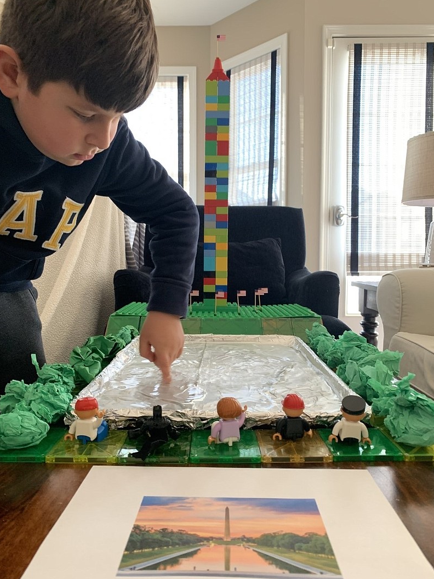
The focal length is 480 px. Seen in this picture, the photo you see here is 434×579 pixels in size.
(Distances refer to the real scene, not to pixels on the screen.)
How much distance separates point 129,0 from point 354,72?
2.97 meters

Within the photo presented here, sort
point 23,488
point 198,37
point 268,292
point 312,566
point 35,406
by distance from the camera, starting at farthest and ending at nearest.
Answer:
point 198,37
point 268,292
point 35,406
point 23,488
point 312,566

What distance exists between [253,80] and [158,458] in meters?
3.33

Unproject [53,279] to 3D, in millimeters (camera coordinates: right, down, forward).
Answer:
(-449, -28, 1307)

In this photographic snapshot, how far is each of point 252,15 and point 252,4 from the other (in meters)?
0.07

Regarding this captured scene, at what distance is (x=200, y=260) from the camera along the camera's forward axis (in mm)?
2139

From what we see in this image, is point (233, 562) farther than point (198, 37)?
No

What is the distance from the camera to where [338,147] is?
312cm

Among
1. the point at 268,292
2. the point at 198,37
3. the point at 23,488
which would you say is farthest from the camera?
the point at 198,37

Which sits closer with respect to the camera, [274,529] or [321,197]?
[274,529]

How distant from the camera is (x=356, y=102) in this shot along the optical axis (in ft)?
10.2

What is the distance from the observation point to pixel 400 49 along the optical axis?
3.05 m

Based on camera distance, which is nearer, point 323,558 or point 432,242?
point 323,558

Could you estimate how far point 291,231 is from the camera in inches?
94.6

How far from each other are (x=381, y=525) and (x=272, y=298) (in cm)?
176

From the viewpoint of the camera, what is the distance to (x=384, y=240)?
126 inches

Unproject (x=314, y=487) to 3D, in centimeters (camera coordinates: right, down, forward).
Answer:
(10, 19, 47)

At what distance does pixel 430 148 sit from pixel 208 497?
2.04m

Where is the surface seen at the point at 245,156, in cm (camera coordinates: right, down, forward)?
(21, -98, 352)

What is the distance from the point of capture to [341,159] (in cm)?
313

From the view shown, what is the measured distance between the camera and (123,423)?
1.98ft

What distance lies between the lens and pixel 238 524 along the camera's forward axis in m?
0.40

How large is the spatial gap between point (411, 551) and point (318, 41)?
3.21 metres
